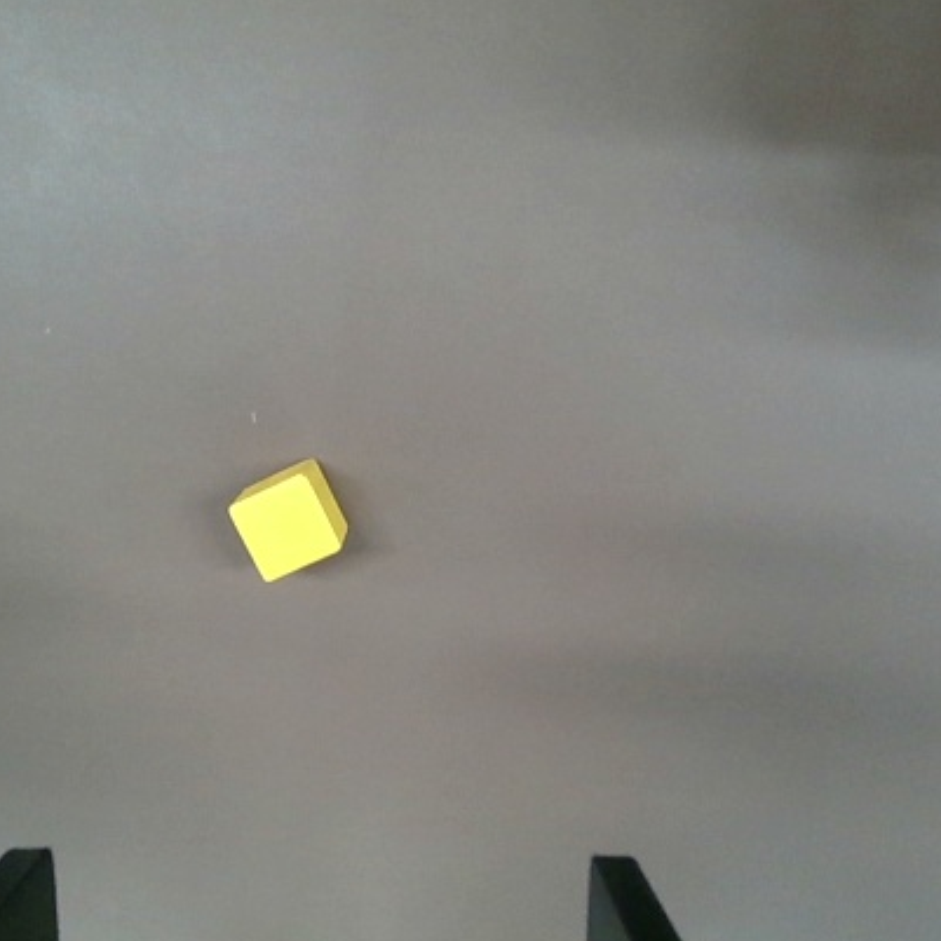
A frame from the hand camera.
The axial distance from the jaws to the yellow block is 35.3 centimeters.
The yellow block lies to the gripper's left.
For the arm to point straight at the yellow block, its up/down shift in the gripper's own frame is 3.5 centimeters up.
